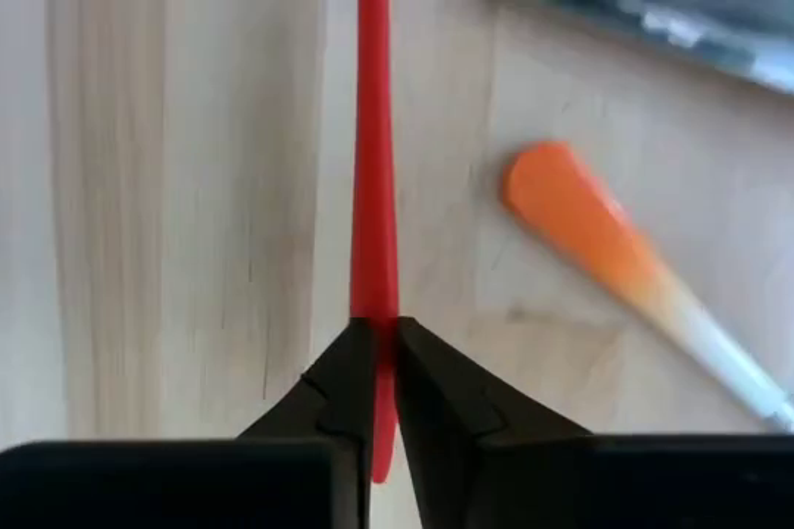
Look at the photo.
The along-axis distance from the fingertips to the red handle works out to 3.1 cm.
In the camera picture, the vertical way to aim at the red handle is up.
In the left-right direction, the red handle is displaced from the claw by 0.3 cm to the left.
